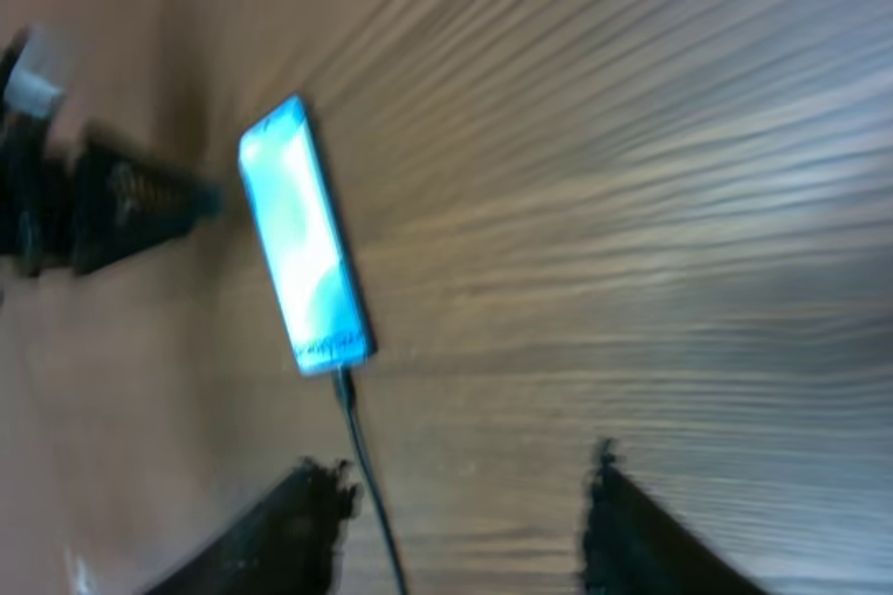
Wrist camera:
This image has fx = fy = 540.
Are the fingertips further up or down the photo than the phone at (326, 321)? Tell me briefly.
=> In the photo, the fingertips appear further down.
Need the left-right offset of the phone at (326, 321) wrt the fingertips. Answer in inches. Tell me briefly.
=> Looks like 3.5 inches left.
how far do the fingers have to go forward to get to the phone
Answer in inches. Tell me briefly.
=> Around 8.5 inches to go.
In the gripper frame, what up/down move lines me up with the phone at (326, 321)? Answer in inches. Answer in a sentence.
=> It's 3.1 inches down.
